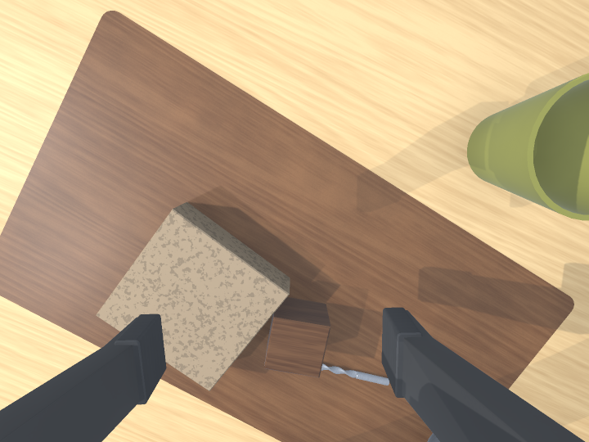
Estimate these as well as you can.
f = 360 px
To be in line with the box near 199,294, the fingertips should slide 5.6 cm to the left.
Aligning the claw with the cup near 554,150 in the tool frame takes 18.6 cm to the right and 7.6 cm up.
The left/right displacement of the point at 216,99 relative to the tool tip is 4.6 cm to the left.
